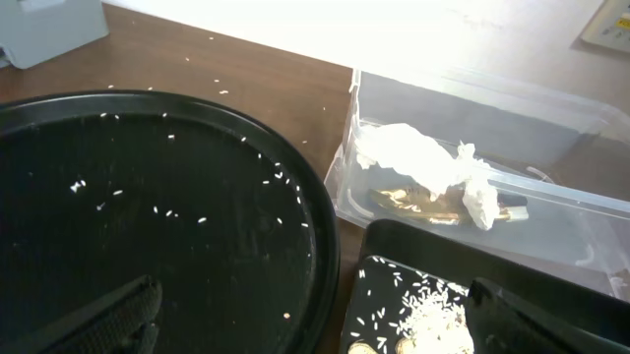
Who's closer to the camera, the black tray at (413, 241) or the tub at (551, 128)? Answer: black tray
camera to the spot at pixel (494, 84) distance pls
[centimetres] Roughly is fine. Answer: 38
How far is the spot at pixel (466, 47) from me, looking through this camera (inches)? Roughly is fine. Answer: 21
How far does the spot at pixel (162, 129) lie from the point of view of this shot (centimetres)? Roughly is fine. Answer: 35
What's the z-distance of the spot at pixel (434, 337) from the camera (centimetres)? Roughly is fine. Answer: 24
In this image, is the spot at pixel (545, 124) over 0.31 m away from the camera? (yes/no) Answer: Yes
